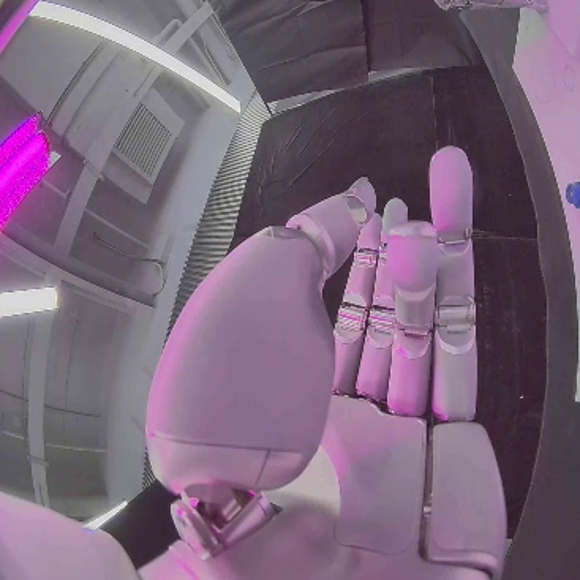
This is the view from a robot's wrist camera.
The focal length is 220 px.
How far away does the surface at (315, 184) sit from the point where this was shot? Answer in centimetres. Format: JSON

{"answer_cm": 93.1}

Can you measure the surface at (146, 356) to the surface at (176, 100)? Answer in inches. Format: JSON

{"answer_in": 75.7}

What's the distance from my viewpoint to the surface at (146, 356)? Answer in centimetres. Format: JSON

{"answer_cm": 140.2}

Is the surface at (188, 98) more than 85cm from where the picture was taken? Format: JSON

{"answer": true}

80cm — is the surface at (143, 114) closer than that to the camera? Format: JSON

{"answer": false}

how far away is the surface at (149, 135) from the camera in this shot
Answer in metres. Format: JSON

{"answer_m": 1.534}

